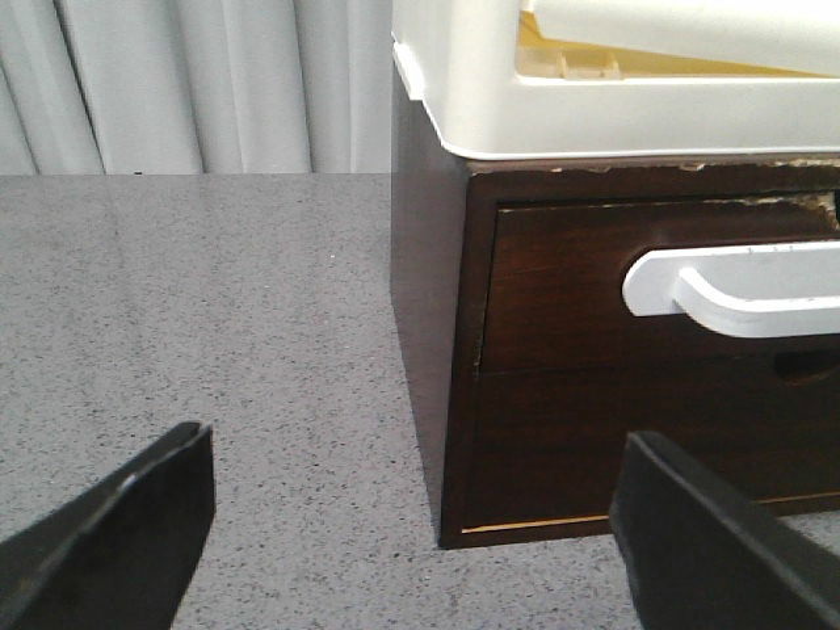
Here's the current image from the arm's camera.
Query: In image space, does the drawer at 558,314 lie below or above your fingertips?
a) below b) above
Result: b
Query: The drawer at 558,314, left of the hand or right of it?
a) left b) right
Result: b
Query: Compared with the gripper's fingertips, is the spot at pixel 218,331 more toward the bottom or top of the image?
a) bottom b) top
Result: b
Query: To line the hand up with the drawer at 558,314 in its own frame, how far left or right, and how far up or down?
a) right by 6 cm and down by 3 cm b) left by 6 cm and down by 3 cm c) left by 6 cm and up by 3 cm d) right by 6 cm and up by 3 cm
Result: a
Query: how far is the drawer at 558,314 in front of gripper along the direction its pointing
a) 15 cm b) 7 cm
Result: a
